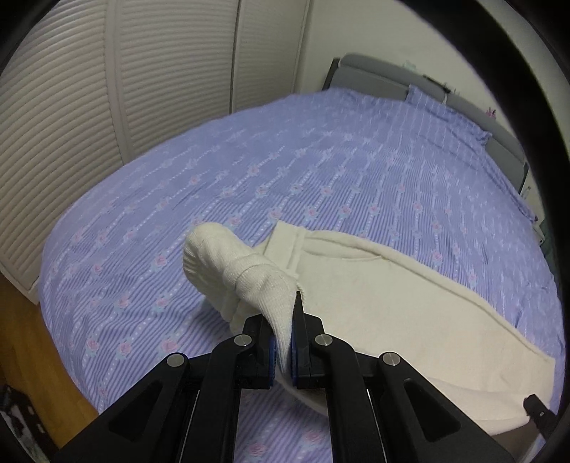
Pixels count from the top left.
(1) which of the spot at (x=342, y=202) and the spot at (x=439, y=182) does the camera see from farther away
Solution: spot at (x=439, y=182)
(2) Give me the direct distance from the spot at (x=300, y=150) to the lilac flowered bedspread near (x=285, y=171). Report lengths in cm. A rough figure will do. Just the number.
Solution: 11
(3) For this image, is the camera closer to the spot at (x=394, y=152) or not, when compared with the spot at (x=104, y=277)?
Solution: no
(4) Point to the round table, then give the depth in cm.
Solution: can't see any round table
